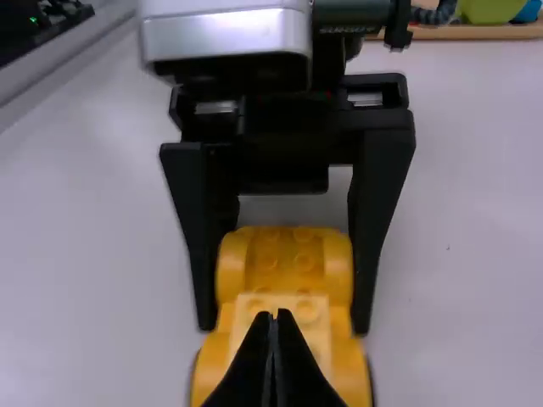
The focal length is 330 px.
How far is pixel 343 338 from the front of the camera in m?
0.109

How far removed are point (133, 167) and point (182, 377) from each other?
0.150m

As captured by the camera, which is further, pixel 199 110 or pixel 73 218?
pixel 73 218

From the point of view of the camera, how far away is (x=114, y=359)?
0.138 metres

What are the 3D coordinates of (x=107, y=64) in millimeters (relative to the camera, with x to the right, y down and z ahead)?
(-183, -158, 365)

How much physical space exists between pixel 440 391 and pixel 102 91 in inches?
13.74

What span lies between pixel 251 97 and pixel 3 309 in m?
0.154

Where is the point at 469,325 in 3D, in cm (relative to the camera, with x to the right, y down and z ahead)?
(8.3, 5.0, 13.9)

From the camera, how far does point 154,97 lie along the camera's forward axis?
30.3 centimetres

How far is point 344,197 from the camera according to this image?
198 mm

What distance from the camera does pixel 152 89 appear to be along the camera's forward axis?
0.315 meters

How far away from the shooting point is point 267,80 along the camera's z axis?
0.307 ft

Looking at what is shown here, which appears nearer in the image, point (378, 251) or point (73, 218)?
point (378, 251)

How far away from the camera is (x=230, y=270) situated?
133 millimetres

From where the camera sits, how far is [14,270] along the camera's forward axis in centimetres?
17.4

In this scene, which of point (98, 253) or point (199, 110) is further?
point (98, 253)

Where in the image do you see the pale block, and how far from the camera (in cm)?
(316, 320), 10.5 cm

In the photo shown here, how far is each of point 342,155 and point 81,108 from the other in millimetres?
261
